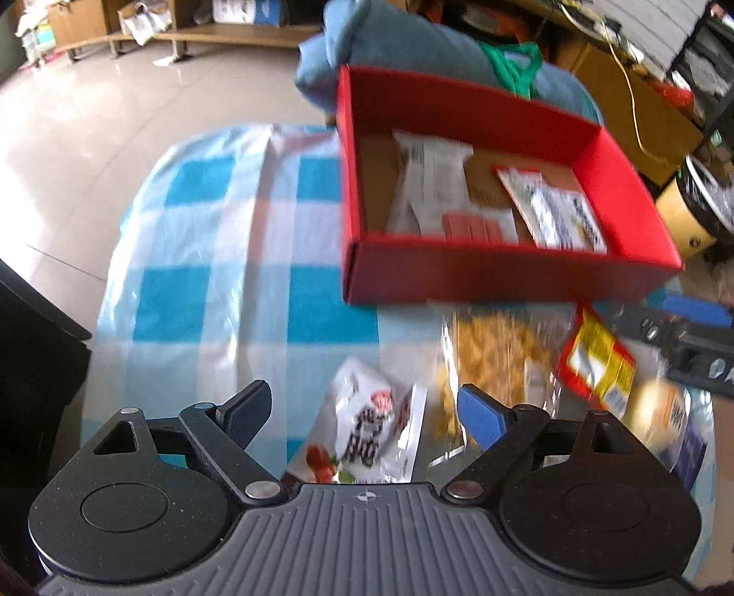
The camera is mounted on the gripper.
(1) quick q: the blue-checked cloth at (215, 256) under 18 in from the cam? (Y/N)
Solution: Y
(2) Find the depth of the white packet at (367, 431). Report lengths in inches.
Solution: 6.6 in
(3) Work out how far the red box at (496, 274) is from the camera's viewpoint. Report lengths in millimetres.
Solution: 186 mm
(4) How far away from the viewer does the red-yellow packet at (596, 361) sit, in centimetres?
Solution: 19.1 cm
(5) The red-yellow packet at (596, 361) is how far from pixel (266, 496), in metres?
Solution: 0.218 m
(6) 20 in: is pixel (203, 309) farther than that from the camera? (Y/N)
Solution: N
